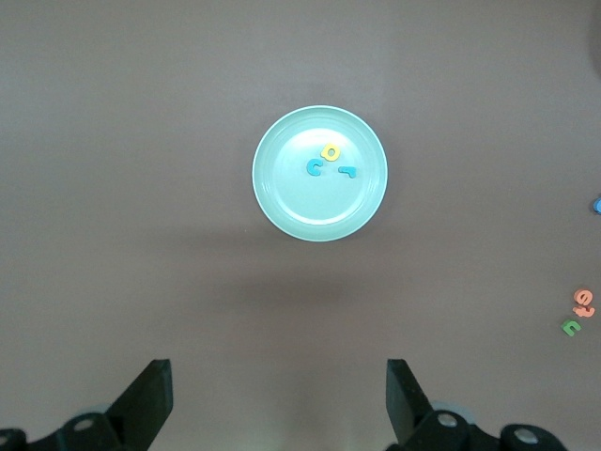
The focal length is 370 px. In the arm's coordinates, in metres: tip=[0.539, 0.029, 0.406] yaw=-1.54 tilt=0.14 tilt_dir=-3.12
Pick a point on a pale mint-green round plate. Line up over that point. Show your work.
Pale mint-green round plate: at (320, 169)
Spot straight below the gripper: (297, 209)
Error right in the image: about 0.037 m
Error up in the image: about 0.060 m
Image right, in the arm's axes = (cos(yaw), sin(yaw)) = (cos(-1.54), sin(-1.54)) = (0.031, -1.000)
Image up, in the arm's axes = (-sin(yaw), cos(yaw)) = (1.000, 0.031)
Move = error right * image right + error up * image up = 0.037 * (0.031, -1.000) + 0.060 * (1.000, 0.031) = (0.061, -0.035) m
Target = tip + move = (0.539, 0.029) + (0.061, -0.035) = (0.600, -0.006) m
Distance to move = sqrt(0.061^2 + (-0.035)^2) = 0.070 m
Already lined up (within 0.02 m)? 0.070 >= 0.02, so no
